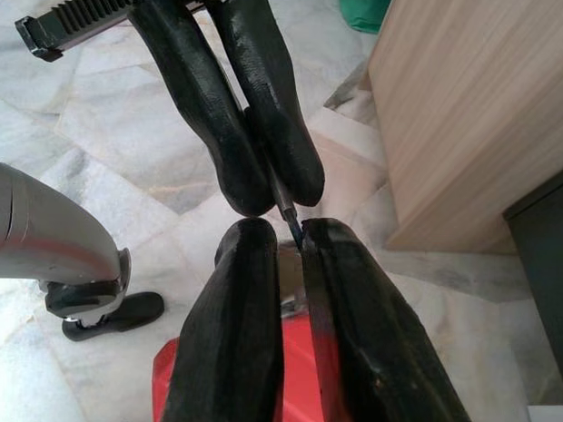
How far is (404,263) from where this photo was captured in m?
0.882

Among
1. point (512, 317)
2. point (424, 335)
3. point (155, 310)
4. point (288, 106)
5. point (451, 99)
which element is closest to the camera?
point (424, 335)

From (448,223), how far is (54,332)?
32.46 inches

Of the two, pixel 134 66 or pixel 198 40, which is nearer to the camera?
pixel 198 40

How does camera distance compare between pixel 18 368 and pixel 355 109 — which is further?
pixel 355 109

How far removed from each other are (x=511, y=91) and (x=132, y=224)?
762 mm

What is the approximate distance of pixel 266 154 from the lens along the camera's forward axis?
0.104m

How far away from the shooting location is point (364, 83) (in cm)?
110.3

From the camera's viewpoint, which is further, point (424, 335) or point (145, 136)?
point (145, 136)

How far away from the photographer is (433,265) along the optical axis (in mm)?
891

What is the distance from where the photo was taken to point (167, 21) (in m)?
0.103

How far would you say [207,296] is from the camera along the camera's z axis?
6.9cm

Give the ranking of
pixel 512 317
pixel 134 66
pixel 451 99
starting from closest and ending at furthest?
pixel 451 99
pixel 512 317
pixel 134 66

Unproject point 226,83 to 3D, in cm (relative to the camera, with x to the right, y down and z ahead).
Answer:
(-1.6, -3.7, 10.5)

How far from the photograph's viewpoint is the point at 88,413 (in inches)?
25.22

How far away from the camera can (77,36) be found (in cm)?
11.0

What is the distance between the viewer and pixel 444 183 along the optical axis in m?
0.646

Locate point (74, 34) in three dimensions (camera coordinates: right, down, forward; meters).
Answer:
(-0.064, -0.054, 0.109)

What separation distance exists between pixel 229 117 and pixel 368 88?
3.634 feet

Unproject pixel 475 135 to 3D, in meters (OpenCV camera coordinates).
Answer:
(0.300, -0.117, 0.561)

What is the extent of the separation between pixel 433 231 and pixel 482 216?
10.4 cm

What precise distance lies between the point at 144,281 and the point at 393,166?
0.623m

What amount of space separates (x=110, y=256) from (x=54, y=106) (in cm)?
76.1
